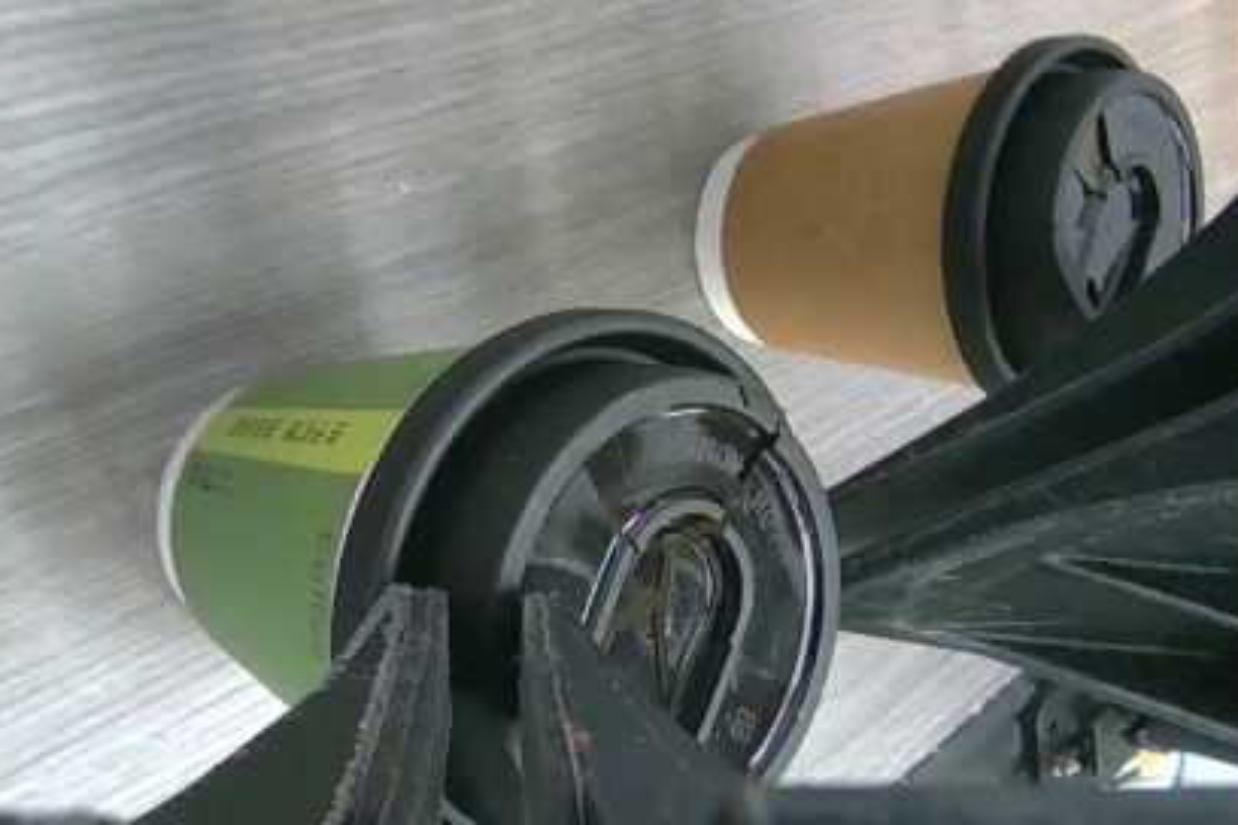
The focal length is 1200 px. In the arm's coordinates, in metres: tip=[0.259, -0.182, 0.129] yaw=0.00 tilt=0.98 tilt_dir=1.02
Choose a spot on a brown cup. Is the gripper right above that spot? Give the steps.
Brown cup: at (936, 232)
Where the gripper would land: (468, 611)
Gap right in the image ≈ 0.153 m
Gap up in the image ≈ 0.060 m
Image right, in the arm's axes = (cos(yaw), sin(yaw)) = (cos(0.00), sin(0.00)) = (1.000, 0.000)
Image up, in the arm's axes = (-sin(yaw), cos(yaw)) = (0.000, 1.000)
Move = gap right × image right + gap up × image up = 0.153 × (1.000, 0.000) + 0.060 × (0.000, 1.000) = (0.153, 0.060) m
Goal = tip + move = (0.259, -0.182) + (0.153, 0.060) = (0.412, -0.122) m
Length of the move = √(0.153² + 0.060²) = 0.164 m
Lined up (within 0.02 m)? 0.164 ≥ 0.02, so no
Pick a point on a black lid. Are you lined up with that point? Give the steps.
Black lid: at (1078, 165)
Where the gripper would land: (468, 611)
Gap right in the image ≈ 0.174 m
Gap up in the image ≈ 0.074 m
Image right, in the arm's axes = (cos(yaw), sin(yaw)) = (cos(0.00), sin(0.00)) = (1.000, 0.000)
Image up, in the arm's axes = (-sin(yaw), cos(yaw)) = (0.000, 1.000)
Move = gap right × image right + gap up × image up = 0.174 × (1.000, 0.000) + 0.074 × (0.000, 1.000) = (0.174, 0.074) m
Goal = tip + move = (0.259, -0.182) + (0.174, 0.074) = (0.433, -0.108) m
Length of the move = √(0.174² + 0.074²) = 0.189 m
Lined up (within 0.02 m)? 0.189 ≥ 0.02, so no
